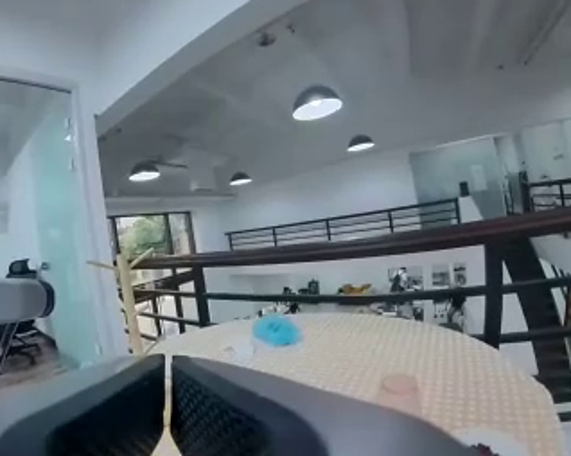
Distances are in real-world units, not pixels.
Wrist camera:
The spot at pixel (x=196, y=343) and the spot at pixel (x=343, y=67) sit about 5.23 m from each other.
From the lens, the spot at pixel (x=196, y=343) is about 0.79 m away.
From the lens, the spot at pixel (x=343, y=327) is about 0.86 m away.
